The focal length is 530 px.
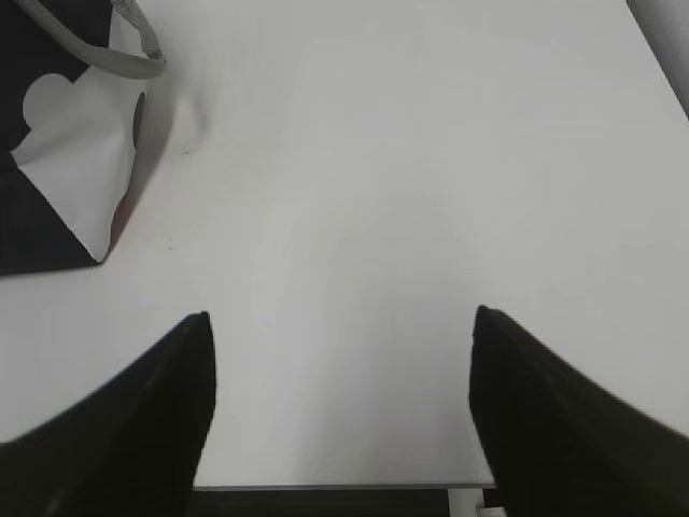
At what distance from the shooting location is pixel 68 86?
34.5cm

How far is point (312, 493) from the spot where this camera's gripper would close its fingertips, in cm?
22.8

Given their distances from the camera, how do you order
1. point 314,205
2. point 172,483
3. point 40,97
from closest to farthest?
point 172,483, point 40,97, point 314,205

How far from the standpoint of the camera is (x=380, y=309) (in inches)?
14.72

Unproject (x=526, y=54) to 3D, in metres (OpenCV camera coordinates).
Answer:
(0.179, -0.184, 0.529)

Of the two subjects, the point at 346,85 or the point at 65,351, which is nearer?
the point at 65,351

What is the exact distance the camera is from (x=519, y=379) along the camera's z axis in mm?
93

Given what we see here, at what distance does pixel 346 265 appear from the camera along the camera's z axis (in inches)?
15.58

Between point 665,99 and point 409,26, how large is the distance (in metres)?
0.26

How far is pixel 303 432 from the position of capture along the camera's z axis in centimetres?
32.7

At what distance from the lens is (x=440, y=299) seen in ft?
1.24

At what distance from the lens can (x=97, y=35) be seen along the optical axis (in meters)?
0.36

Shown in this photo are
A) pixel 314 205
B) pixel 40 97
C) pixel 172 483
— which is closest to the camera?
pixel 172 483

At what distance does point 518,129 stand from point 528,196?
0.08 meters

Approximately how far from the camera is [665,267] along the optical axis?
1.263 ft

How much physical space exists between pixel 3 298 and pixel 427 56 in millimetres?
427

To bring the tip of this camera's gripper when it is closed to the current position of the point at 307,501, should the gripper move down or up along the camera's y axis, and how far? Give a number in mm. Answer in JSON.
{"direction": "down", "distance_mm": 127}

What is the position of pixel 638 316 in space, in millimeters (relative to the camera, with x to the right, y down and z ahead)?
(200, 53, 365)

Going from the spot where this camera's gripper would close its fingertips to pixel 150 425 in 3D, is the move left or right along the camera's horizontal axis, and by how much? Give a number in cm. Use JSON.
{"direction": "left", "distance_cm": 3.0}

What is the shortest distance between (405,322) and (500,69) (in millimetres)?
290

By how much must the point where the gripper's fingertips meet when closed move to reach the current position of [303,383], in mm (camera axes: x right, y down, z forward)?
(-28, 69, 224)

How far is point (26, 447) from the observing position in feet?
0.23

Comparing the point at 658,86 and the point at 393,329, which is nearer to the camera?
the point at 393,329

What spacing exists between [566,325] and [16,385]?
36.9 cm

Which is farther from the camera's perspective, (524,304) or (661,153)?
(661,153)

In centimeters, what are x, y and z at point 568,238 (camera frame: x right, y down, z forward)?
(16.8, 0.0, 40.3)

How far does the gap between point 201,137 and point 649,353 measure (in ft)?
1.28
